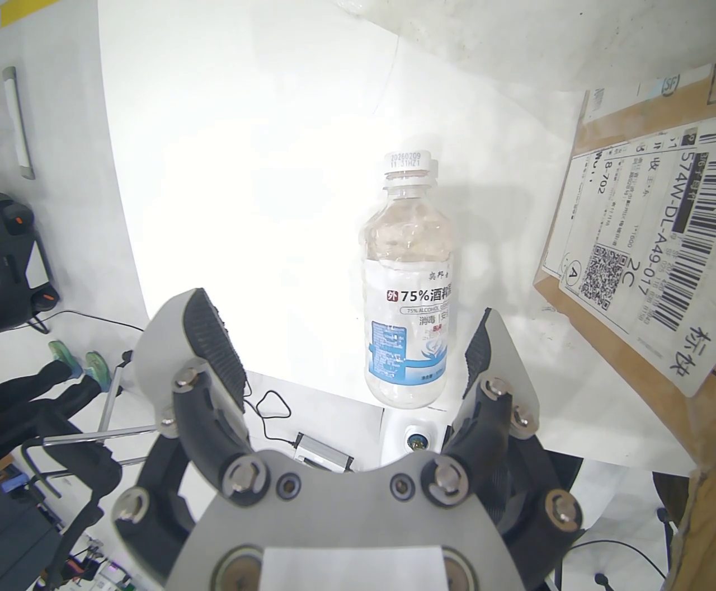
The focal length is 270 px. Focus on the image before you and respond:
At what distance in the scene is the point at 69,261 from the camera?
1.235 metres

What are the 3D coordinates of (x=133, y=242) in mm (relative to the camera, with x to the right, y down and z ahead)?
(-247, -64, 296)

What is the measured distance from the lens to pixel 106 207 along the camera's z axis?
1053 mm

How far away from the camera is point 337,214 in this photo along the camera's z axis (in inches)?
8.74

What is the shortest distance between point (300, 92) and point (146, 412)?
6.370 ft

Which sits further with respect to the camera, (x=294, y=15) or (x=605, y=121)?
(x=294, y=15)

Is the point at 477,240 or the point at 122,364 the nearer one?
the point at 477,240

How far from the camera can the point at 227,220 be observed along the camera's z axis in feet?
0.826

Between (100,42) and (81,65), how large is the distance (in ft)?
3.786

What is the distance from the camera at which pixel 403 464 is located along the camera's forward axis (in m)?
0.060

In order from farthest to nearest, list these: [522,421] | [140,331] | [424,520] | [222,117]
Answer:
[140,331] → [222,117] → [522,421] → [424,520]

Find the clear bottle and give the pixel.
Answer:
(407, 291)

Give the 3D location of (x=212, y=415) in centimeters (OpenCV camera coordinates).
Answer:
(-3.7, 3.1, 7.0)

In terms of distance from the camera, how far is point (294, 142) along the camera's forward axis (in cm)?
20.9

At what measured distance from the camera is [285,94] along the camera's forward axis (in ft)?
0.646

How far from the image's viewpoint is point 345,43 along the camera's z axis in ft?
0.574

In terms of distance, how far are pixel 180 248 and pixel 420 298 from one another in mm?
257

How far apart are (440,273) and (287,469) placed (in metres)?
0.141
